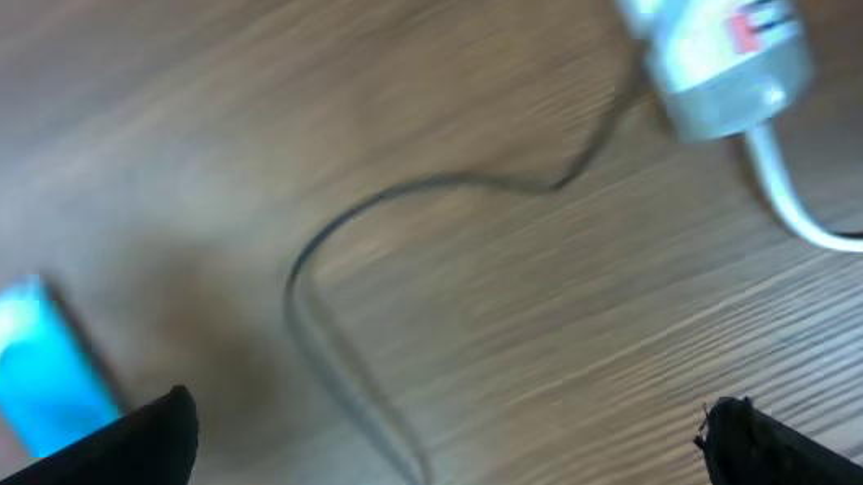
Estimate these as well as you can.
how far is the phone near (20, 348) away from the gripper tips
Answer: 13.9 inches.
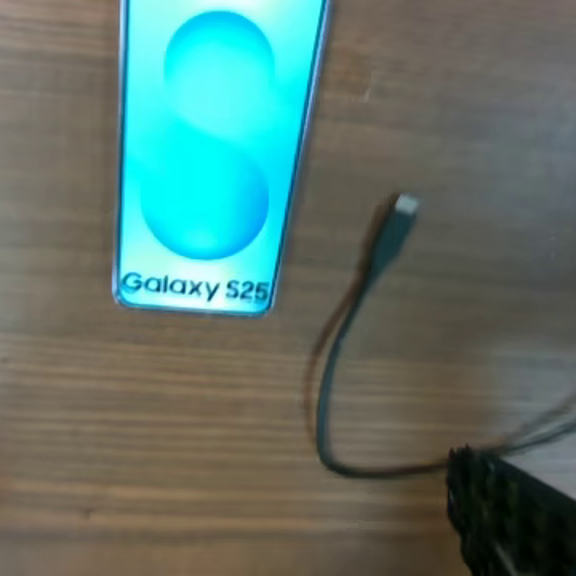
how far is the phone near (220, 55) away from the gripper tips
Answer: 5.8 inches.
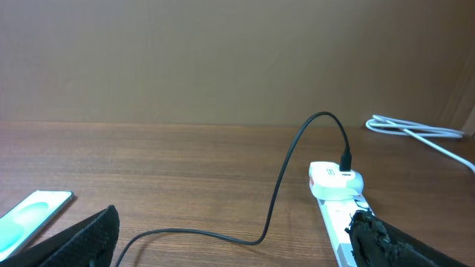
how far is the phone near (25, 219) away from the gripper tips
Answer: 15.0 inches.
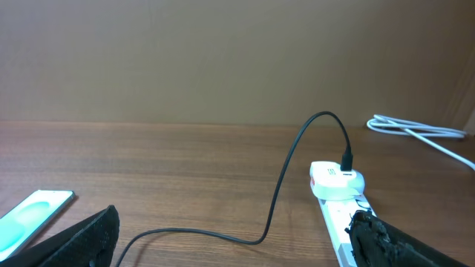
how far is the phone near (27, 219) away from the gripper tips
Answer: 15.0 inches.
